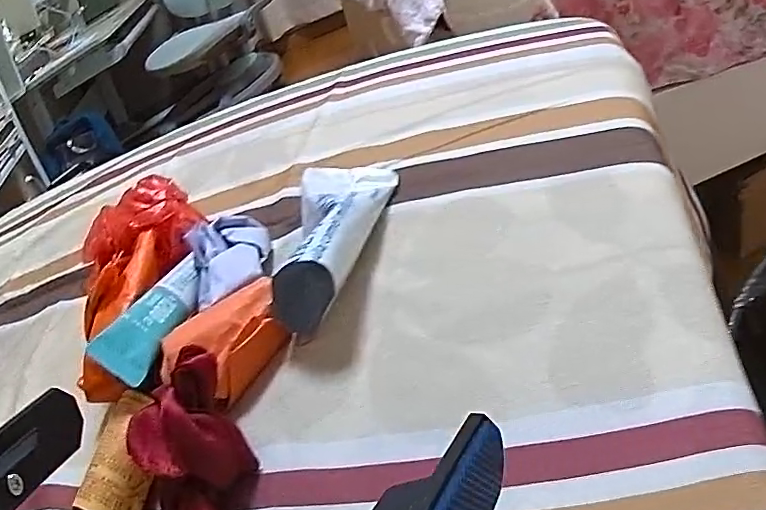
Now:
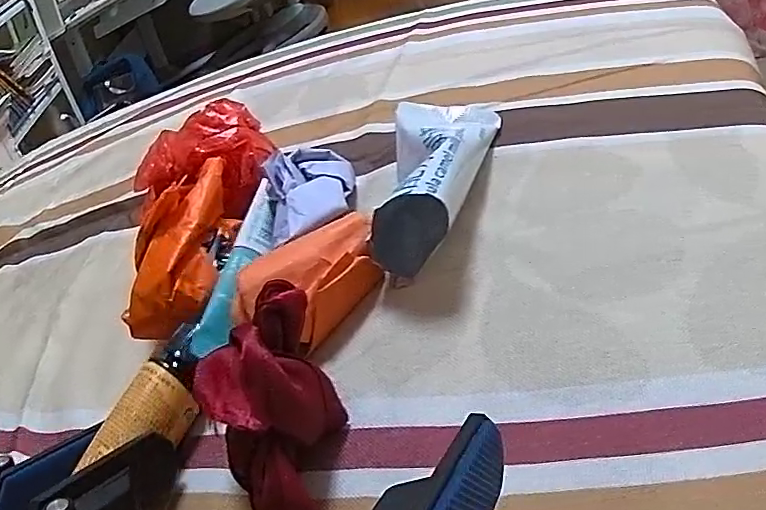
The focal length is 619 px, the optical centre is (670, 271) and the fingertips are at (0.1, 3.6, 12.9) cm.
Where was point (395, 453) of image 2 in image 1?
[301, 493]
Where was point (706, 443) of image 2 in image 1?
[559, 475]
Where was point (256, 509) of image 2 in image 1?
out of view
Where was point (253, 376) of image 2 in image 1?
[171, 430]
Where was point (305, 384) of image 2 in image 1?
[217, 435]
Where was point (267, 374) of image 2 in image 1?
[182, 428]
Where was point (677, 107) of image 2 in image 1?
[560, 152]
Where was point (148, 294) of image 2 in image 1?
[97, 361]
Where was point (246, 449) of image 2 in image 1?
[172, 494]
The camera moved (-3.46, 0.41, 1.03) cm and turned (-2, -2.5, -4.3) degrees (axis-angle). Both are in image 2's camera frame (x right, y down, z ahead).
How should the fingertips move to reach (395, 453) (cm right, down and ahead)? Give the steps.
Same point in image 1: (301, 493)
Lens distortion: too large to triangulate
Estimated depth ~ 14.0 cm
Right of the camera ~ -6.9 cm
Down from the camera ~ 4.6 cm
From the fingertips = (right, down, depth) - fingertips = (-6.9, 4.6, 14.0) - (0.1, 3.6, 12.9) = (-7.0, 1.0, 1.1) cm
Between the fingers? no
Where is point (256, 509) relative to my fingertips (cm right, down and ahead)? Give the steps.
Same point in image 1: out of view, so can't triangulate
Estimated depth ~ 11.7 cm
Right of the camera ~ -10.1 cm
Down from the camera ~ 5.8 cm
From the fingertips = (right, down, depth) - fingertips = (-10.1, 5.8, 11.7) - (0.1, 3.6, 12.9) = (-10.2, 2.2, -1.2) cm
Between the fingers? no
